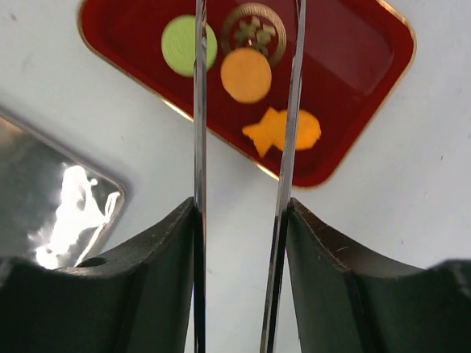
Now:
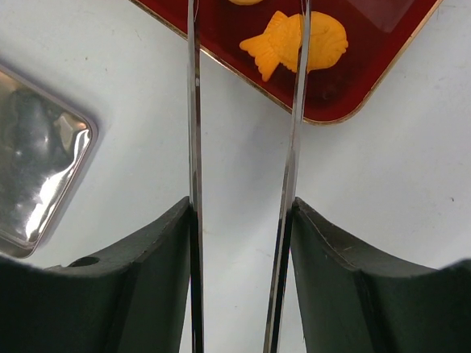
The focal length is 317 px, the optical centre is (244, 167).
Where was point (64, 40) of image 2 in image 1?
[103, 124]
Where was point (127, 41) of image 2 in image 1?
[154, 125]
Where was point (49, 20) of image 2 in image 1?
[93, 109]
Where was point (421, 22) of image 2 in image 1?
[371, 118]
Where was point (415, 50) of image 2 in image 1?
[369, 133]
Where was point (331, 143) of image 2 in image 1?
[310, 201]
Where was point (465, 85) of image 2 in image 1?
[405, 158]
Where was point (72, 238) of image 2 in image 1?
hidden
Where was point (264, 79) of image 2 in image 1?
[261, 155]
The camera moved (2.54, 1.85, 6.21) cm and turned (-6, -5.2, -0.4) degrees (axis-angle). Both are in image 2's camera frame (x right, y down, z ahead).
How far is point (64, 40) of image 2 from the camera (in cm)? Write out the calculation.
In image 1: (103, 124)
Lens distortion: small
Corrected for the turn = (103, 124) rotated by (6, 5.2, 0.4) degrees = (134, 91)
Disparity in x = 134 − 64 = 70 px
Pixels from centre = 134 − 244 = -110 px
Depth = (focal length × move right − pixels from centre × move ahead) / disparity = (317 × 2.54 − (-110) × 6.21) / 70 = (805.18 − (-683.1)) / 70 = 1488.28 / 70 = 21.3 cm
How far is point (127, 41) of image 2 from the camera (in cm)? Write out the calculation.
In image 1: (154, 125)
Lens distortion: small
Corrected for the turn = (154, 125) rotated by (6, 5.2, 0.4) degrees = (183, 91)
Disparity in x = 183 − 127 = 56 px
Pixels from centre = 183 − 244 = -61 px
Depth = (focal length × move right − pixels from centre × move ahead) / disparity = (317 × 2.54 − (-61) × 6.21) / 56 = (805.18 − (-378.81)) / 56 = 1183.99 / 56 = 21.1 cm
